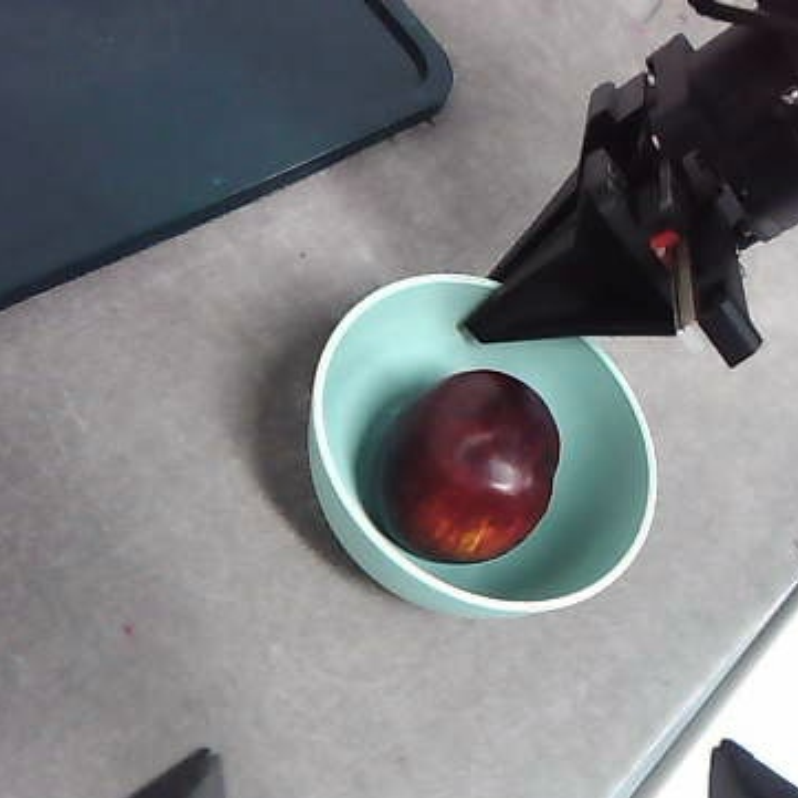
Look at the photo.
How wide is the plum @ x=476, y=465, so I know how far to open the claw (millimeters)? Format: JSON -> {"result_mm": 53}
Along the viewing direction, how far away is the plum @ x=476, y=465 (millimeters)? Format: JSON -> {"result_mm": 315}
